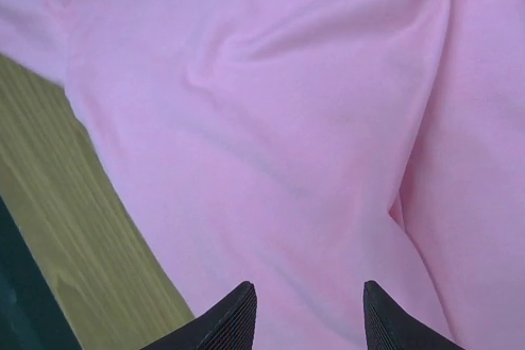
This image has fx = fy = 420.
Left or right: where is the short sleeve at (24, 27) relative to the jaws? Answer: left
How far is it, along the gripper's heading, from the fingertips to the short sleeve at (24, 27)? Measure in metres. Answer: about 0.27 meters
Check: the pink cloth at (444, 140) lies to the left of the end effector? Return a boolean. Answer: false
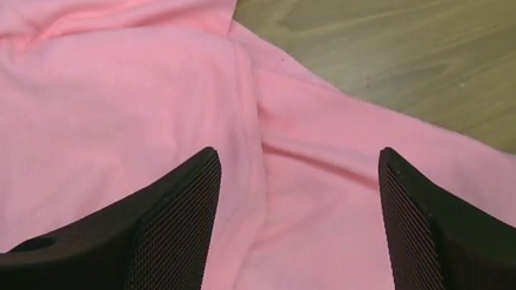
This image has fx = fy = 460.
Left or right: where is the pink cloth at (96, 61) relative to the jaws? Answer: left
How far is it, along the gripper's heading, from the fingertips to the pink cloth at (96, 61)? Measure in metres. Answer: about 0.12 meters
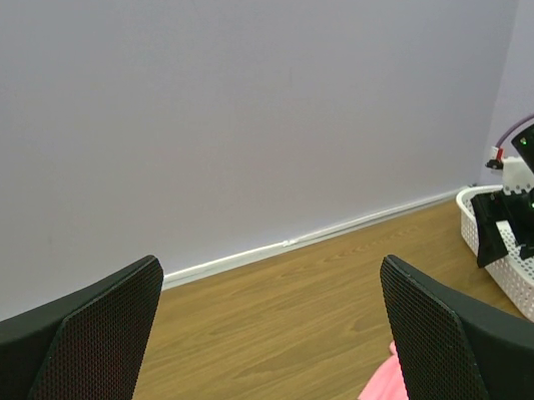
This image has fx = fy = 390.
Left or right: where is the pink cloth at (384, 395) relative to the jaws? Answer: right
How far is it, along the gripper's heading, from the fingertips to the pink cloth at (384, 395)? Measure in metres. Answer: about 0.05 meters
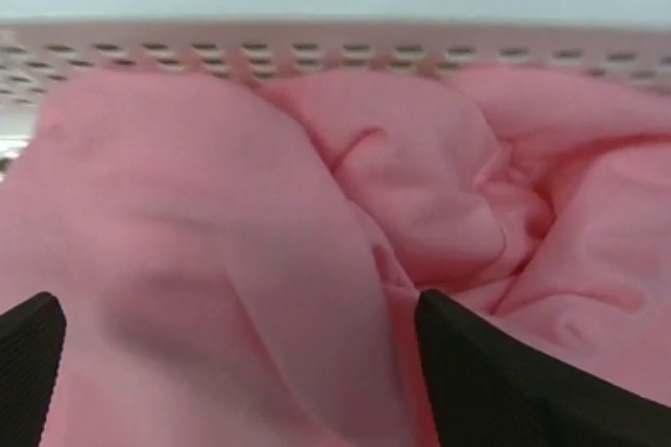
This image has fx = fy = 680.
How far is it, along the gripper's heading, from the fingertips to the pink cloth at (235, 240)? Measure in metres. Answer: about 0.02 meters
